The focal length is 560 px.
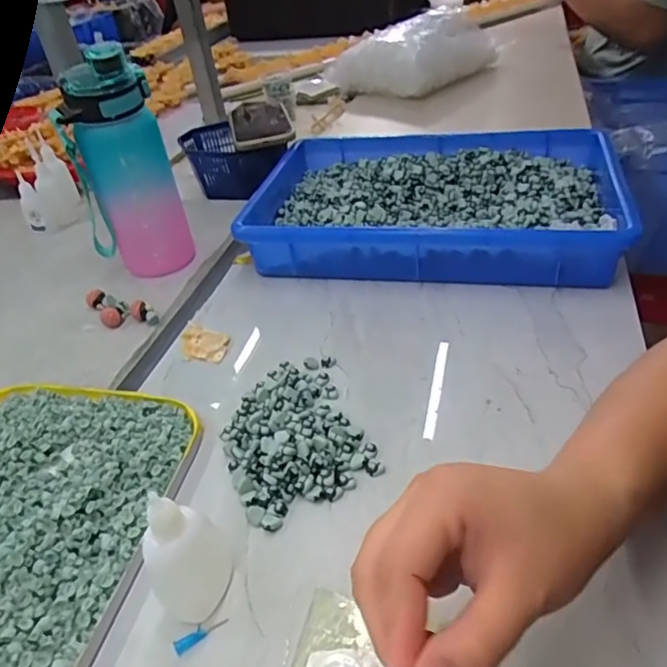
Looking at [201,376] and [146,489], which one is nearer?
[146,489]

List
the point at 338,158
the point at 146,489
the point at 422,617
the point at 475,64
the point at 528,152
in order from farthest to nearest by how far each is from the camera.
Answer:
1. the point at 475,64
2. the point at 338,158
3. the point at 528,152
4. the point at 146,489
5. the point at 422,617

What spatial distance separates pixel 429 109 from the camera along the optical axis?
1065 millimetres

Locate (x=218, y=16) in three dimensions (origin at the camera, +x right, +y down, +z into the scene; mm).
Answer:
(-373, -1026, 1801)

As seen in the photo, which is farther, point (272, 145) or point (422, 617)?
point (272, 145)

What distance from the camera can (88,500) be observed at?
359 mm

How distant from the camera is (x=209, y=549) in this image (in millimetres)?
310

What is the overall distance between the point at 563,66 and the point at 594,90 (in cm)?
8.6

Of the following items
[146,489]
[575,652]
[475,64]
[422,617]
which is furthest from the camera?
[475,64]

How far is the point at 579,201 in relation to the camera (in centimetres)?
55.8

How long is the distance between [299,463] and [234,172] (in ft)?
1.54

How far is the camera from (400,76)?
3.292 ft

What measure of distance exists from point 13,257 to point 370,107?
65.7 centimetres

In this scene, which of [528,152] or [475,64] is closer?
[528,152]

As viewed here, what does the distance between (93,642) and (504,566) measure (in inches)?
9.00

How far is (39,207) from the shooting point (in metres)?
0.72

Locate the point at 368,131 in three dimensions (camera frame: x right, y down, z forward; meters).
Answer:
(0.061, -0.350, 0.965)

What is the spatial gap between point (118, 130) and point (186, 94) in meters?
0.73

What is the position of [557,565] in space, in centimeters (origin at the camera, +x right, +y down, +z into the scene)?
(8.5, 8.8, 21.0)

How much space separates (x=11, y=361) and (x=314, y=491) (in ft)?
1.15

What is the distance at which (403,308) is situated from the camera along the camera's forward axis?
1.693ft

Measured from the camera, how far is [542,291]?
513mm

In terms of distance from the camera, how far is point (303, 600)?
1.021ft
